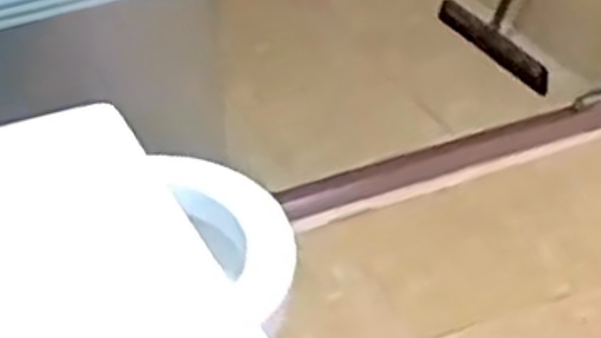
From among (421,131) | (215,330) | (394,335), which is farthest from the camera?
(421,131)

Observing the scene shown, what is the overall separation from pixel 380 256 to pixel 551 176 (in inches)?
13.79

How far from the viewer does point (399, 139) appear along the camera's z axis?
2328 millimetres

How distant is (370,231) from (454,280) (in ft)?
0.51

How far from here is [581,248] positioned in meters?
1.62

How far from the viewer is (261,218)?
1.09m

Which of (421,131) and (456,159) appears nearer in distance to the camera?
(456,159)

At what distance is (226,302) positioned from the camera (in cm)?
101.3

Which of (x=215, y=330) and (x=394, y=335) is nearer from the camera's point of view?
(x=215, y=330)

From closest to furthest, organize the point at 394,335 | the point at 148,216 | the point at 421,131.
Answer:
1. the point at 148,216
2. the point at 394,335
3. the point at 421,131

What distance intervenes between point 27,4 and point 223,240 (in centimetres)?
46.2

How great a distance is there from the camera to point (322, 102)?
7.498 feet

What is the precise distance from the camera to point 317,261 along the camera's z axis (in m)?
1.59

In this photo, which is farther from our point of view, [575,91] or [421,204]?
[575,91]

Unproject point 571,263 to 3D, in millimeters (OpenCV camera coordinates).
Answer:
(387, 136, 1596)

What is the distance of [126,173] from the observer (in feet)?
3.55

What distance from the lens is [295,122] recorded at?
224.6cm

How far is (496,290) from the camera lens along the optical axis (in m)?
1.57

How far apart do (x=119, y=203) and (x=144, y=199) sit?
2.6 centimetres

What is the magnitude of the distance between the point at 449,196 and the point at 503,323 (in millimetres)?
304

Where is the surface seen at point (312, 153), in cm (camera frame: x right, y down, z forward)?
(2.4, -3.3, 224.7)

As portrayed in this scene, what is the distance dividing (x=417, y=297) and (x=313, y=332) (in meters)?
0.17

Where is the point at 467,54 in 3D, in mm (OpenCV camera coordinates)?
(358, -246, 2387)
